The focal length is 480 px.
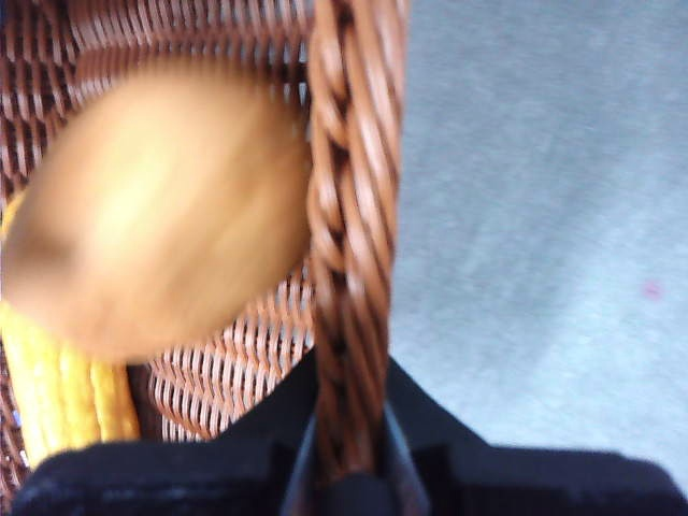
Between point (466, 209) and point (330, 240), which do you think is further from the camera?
point (466, 209)

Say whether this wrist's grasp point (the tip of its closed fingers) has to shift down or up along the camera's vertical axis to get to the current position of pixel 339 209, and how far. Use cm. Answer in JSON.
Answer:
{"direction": "up", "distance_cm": 3.4}

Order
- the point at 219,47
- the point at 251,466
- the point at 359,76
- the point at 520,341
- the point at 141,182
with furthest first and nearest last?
1. the point at 520,341
2. the point at 219,47
3. the point at 141,182
4. the point at 359,76
5. the point at 251,466

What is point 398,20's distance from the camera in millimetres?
78

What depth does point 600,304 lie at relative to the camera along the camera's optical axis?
28.3 centimetres

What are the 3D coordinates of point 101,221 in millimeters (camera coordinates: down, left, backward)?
(-10, 71, -139)

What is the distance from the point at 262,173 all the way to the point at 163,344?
61 millimetres

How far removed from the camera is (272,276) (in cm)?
15.7

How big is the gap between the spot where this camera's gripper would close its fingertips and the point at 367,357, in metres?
0.045

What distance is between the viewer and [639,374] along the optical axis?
11.26 inches

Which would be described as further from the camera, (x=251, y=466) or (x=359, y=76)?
(x=359, y=76)

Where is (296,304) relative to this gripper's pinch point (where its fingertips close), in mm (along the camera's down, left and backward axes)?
(-9, 19, -34)

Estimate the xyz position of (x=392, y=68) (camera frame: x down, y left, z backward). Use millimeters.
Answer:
(-31, -7, -79)

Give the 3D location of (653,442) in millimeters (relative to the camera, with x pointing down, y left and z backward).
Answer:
(112, -180, -291)

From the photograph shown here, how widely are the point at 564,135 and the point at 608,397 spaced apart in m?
0.156

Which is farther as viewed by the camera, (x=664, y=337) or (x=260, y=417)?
(x=664, y=337)

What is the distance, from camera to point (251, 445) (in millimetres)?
58

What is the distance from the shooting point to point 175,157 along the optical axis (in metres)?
0.139

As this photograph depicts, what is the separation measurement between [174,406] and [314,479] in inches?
5.30

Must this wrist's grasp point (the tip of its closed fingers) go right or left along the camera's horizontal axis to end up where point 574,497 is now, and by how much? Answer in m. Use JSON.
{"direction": "right", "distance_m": 0.025}

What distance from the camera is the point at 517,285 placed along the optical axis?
0.288 meters

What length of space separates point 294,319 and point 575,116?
0.201 metres

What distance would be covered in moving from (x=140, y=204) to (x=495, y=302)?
0.709 feet

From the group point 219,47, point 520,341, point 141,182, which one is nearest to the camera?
point 141,182

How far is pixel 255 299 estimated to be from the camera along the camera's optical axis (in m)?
0.161

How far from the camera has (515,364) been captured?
11.64 inches

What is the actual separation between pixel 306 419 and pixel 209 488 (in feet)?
0.112
